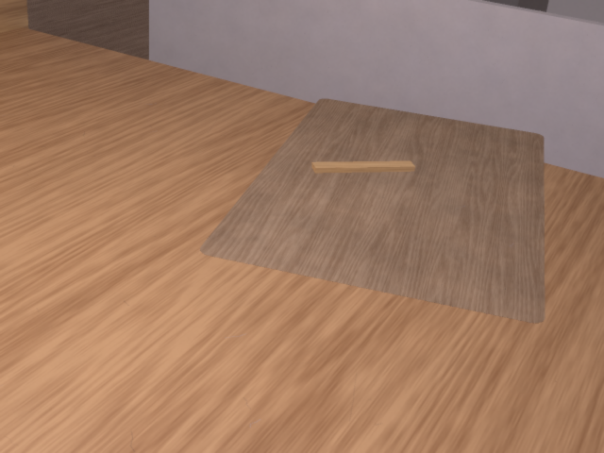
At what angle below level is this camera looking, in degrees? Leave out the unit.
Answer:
27
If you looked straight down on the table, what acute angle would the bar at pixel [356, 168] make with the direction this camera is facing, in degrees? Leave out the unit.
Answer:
74
